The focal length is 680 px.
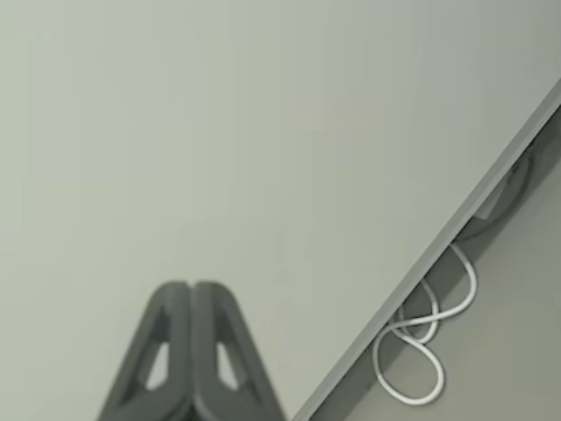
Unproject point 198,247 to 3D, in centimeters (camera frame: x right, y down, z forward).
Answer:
(-9.6, 4.3, 76.2)

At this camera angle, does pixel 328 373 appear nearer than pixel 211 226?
No

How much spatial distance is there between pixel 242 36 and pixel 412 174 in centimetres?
24.8

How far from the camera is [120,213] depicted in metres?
0.726

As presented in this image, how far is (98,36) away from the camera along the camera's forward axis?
0.644m

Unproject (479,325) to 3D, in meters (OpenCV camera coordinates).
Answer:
(0.230, 0.136, 0.807)

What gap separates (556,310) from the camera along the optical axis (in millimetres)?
721

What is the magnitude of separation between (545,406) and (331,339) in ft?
0.877

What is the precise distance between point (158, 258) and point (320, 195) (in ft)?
0.646

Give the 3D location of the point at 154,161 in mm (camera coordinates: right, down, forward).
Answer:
(-136, -53, 709)

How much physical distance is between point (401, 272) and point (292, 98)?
26.1cm

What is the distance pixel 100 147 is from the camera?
2.266 feet

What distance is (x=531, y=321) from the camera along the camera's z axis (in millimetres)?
742

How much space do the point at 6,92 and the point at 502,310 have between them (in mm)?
590

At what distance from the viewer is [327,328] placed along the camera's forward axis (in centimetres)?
84.6

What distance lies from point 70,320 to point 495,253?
0.520m

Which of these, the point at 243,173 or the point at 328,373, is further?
the point at 328,373

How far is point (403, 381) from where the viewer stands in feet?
2.868

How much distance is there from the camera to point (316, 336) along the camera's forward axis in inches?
33.42

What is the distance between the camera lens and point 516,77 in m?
0.747
